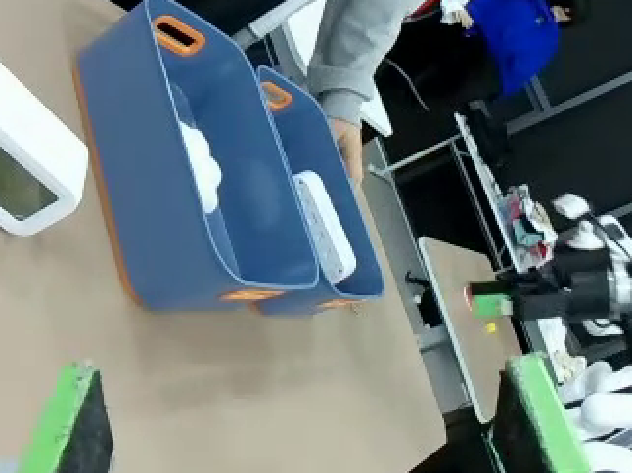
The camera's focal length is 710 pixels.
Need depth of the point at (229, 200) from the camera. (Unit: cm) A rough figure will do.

75cm.

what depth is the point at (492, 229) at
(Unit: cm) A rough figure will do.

497cm.

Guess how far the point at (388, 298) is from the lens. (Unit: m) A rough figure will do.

1.19m.

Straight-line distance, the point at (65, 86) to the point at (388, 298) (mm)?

734mm.

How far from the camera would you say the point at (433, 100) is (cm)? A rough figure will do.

356cm.

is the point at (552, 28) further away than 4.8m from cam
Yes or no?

No.

